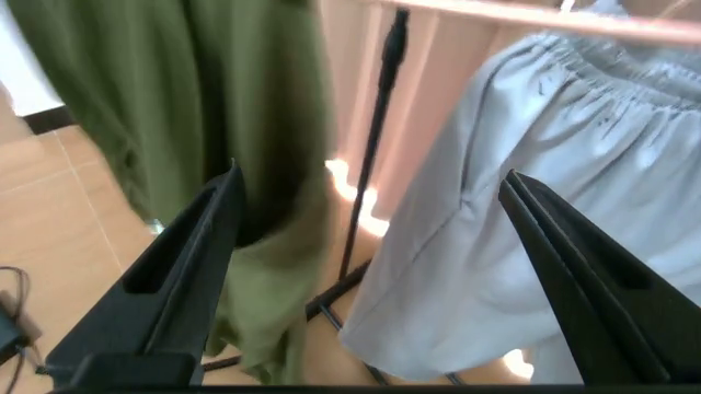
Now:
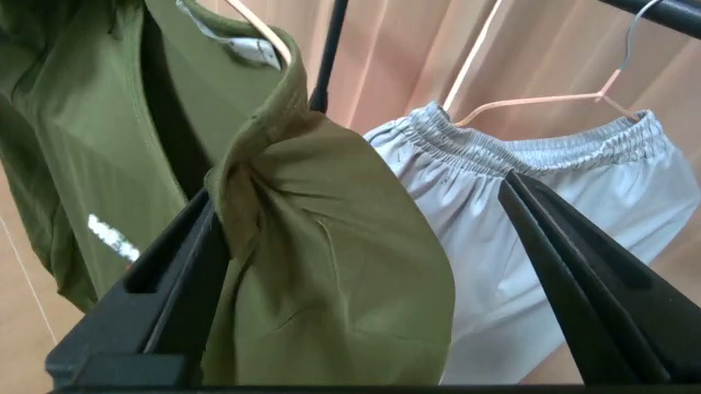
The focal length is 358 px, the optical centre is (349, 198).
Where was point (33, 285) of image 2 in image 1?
[114, 257]
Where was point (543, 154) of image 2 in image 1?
out of view
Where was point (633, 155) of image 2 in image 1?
out of view
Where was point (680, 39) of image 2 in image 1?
out of view
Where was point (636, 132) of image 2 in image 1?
out of view
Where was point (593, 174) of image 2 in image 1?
out of view
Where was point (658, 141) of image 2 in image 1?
out of view
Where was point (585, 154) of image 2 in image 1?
out of view
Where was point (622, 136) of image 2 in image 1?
out of view
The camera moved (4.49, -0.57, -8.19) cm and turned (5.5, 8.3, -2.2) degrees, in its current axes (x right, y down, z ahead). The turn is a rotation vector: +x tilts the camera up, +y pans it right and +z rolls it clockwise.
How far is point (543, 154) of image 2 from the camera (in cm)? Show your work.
Match in image 1: out of view, so can't triangulate
Depth ~ 39.8 cm
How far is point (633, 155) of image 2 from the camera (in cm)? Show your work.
Match in image 1: out of view, so can't triangulate
Depth ~ 37.9 cm
